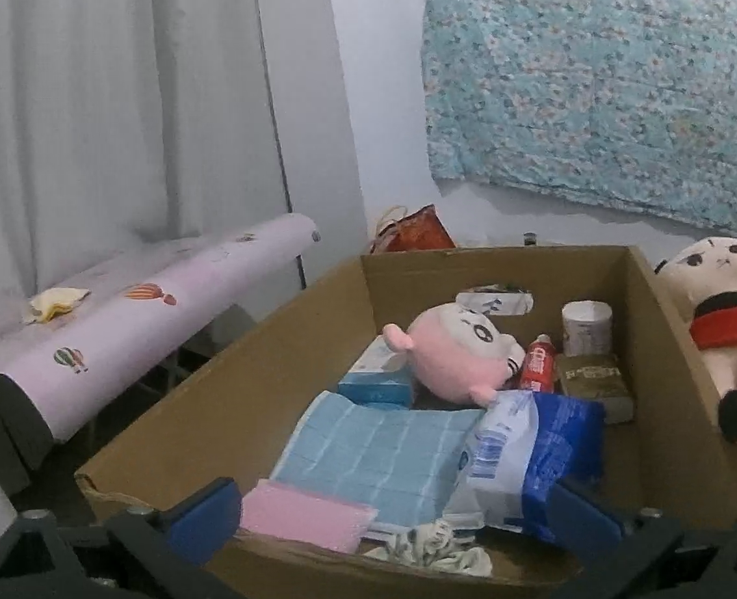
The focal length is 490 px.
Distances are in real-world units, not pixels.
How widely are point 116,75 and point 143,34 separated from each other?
0.15m

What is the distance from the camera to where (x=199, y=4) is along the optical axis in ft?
3.82

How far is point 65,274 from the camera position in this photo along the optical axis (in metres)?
1.08

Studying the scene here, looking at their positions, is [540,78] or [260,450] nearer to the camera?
[260,450]

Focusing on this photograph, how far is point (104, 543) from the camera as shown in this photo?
0.08 metres

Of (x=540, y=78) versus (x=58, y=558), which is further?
(x=540, y=78)

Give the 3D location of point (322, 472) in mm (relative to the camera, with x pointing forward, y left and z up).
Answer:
(317, 32, -117)

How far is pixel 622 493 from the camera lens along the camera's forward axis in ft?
0.85

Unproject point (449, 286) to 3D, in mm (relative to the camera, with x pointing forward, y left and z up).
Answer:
(474, -79, 13)

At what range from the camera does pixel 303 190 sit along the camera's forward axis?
4.761 ft

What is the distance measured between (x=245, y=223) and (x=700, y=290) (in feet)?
4.16

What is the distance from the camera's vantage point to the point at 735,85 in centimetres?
111.7

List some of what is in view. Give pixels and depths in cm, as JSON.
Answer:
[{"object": "light blue cloth", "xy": [383, 456], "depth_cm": 33.0}, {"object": "white cup", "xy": [586, 327], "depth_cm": 38.1}, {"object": "red tube", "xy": [539, 365], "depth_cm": 39.4}, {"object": "blue-and-white packet", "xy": [526, 452], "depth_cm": 24.5}, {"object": "small crumpled patterned rag", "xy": [435, 553], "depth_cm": 21.5}, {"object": "pink plush", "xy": [458, 361], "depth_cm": 37.1}]

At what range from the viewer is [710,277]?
328 mm

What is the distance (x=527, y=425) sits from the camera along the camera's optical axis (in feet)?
0.89

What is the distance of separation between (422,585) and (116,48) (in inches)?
55.28

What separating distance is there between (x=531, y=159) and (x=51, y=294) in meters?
1.47

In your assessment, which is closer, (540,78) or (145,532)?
(145,532)
